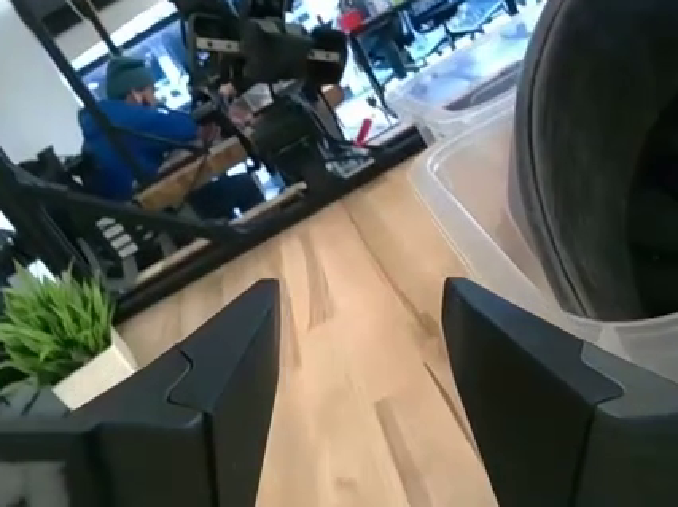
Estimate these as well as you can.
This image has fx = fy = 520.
To aim the arm at the small green spiky plant at pixel (56, 325), jog it 10.0 inches left and 7.8 inches down.
Moving straight along its axis, the tool tip reaches the level of the small green spiky plant at pixel (56, 325) after 12.2 inches.
